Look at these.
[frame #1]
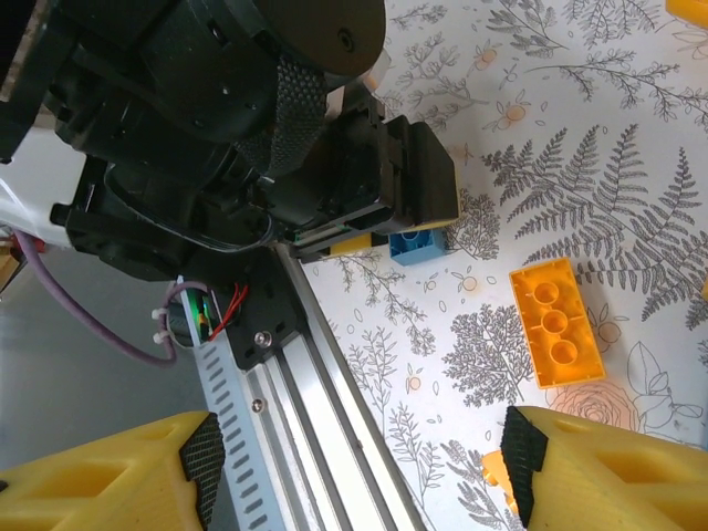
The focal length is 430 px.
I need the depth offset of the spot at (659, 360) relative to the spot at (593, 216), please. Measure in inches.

around -1.4 inches

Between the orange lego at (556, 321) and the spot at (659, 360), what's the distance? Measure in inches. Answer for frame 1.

around 2.0 inches

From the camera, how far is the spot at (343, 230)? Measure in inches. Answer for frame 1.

around 8.7 inches

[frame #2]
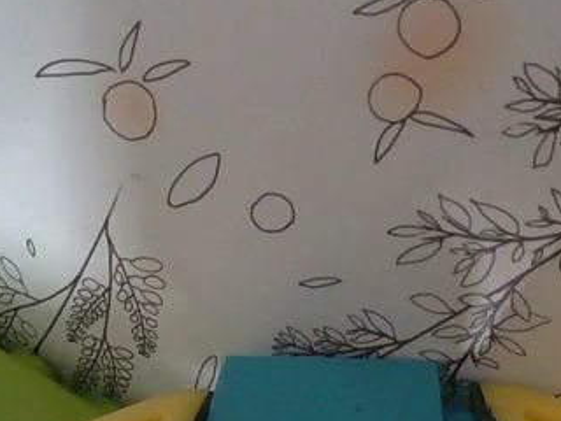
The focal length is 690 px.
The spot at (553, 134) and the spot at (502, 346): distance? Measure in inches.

around 1.2 inches

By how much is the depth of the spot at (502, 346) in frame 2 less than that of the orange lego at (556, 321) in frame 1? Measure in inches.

5.4 inches

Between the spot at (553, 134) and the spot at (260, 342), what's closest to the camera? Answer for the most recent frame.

the spot at (553, 134)

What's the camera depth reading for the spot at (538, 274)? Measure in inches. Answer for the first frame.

around 9.2 inches

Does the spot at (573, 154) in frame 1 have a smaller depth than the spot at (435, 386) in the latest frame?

no

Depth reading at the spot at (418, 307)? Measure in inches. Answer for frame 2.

around 3.5 inches

